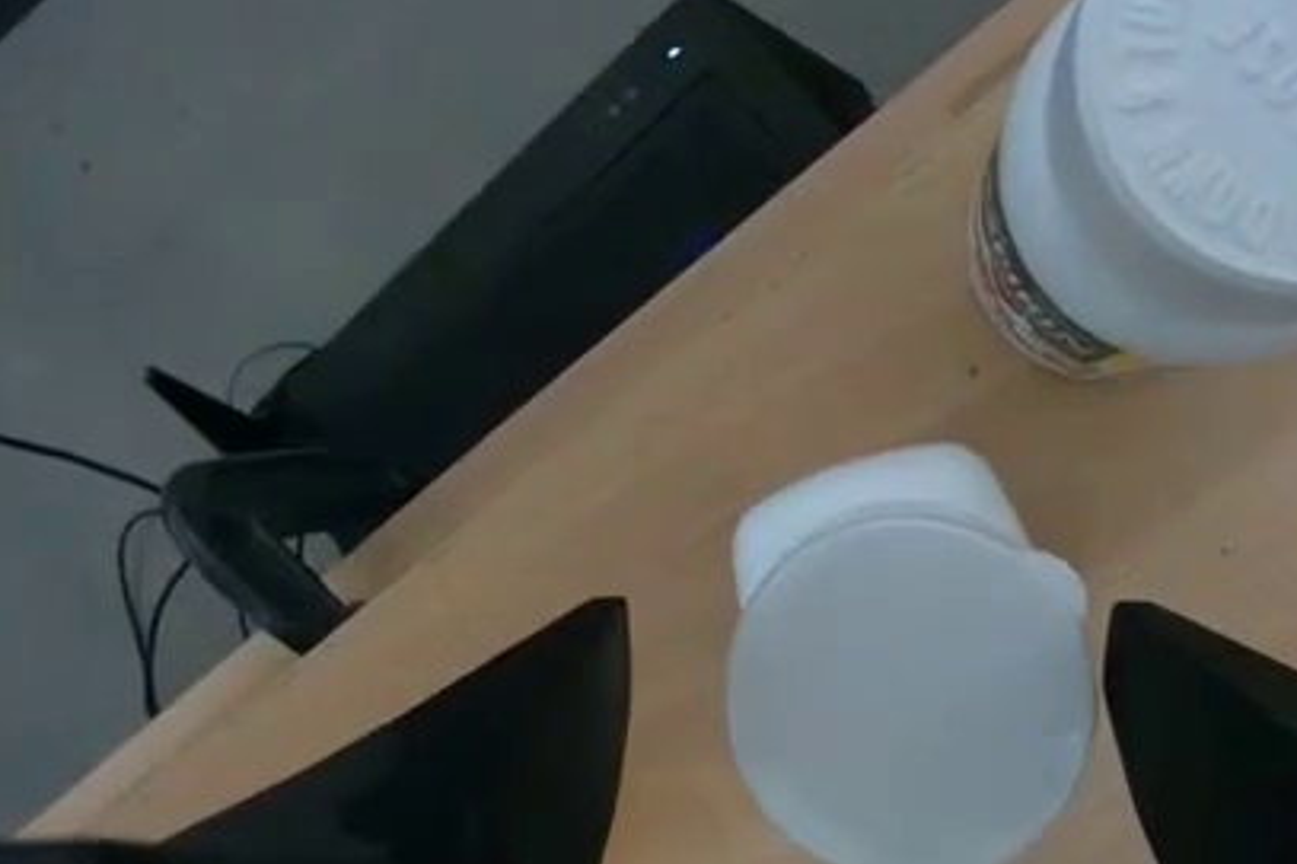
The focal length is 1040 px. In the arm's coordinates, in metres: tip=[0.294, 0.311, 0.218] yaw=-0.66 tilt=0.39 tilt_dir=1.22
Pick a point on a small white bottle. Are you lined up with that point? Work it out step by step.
Small white bottle: pixel (906, 677)
Where the gripper would land: (889, 658)
Offset right in the picture ≈ 0.002 m
Offset up in the picture ≈ -0.001 m
Picture right, in the arm's axes = (cos(yaw), sin(yaw)) = (cos(-0.66), sin(-0.66)) = (0.790, -0.613)
Picture up, in the arm's axes = (-sin(yaw), cos(yaw)) = (0.613, 0.790)
Move = offset right × picture right + offset up × picture up = 0.002 × (0.790, -0.613) + (-0.001) × (0.613, 0.790) = (0.001, -0.002) m
New position = tip + move = (0.294, 0.311) + (0.001, -0.002) = (0.295, 0.309) m
Distance to move = √(0.001² + (-0.002)²) = 0.002 m
Lined up (within 0.02 m)? 0.002 < 0.02, so yes
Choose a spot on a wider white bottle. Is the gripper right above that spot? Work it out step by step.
Wider white bottle: pixel (1282, 103)
Where the gripper would land: (889, 658)
Offset right in the picture ≈ 0.037 m
Offset up in the picture ≈ 0.052 m
Picture right, in the arm's axes = (cos(yaw), sin(yaw)) = (cos(-0.66), sin(-0.66)) = (0.790, -0.613)
Picture up, in the arm's axes = (-sin(yaw), cos(yaw)) = (0.613, 0.790)
Move = offset right × picture right + offset up × picture up = 0.037 × (0.790, -0.613) + 0.052 × (0.613, 0.790) = (0.061, 0.018) m
New position = tip + move = (0.294, 0.311) + (0.061, 0.018) = (0.355, 0.329) m
Distance to move = √(0.061² + 0.018²) = 0.064 m
Lined up (within 0.02 m)? 0.064 ≥ 0.02, so no
